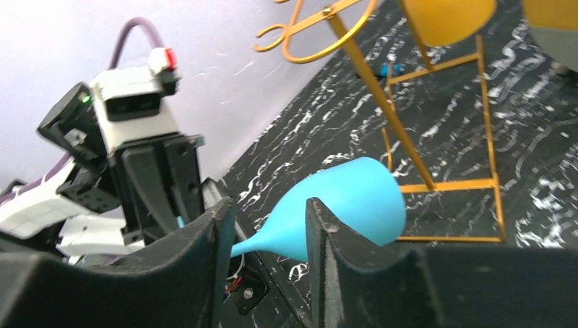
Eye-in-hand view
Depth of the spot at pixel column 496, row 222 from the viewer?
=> Roughly 16 in.
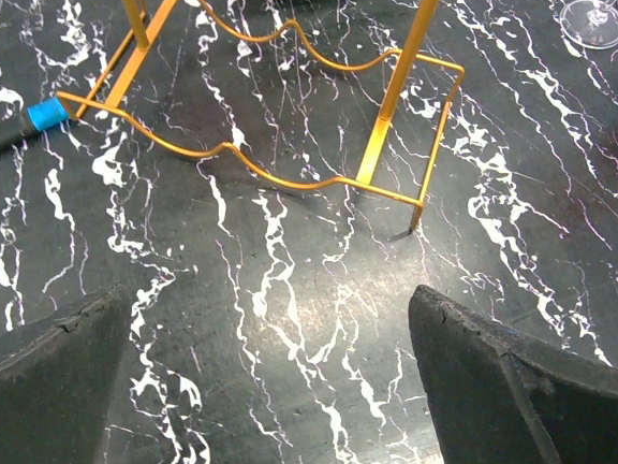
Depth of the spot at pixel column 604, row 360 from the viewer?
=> Roughly 16 in.
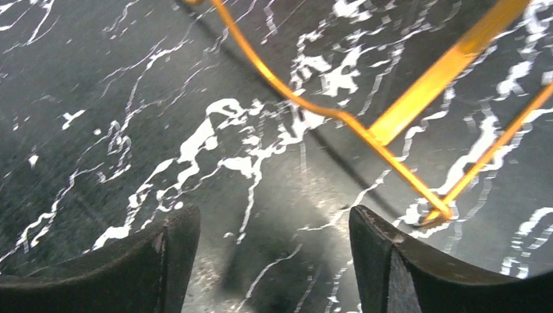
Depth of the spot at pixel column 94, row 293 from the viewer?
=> Roughly 3 in.
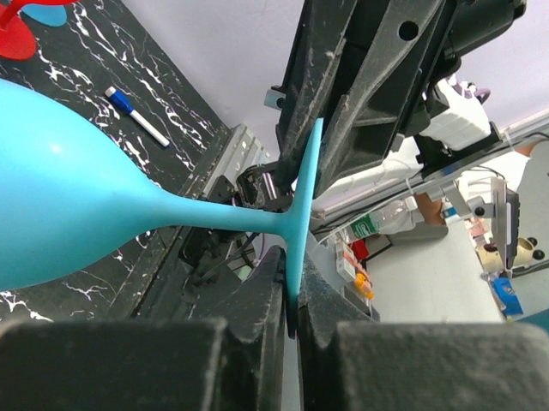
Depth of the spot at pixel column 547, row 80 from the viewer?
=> Roughly 25 in.
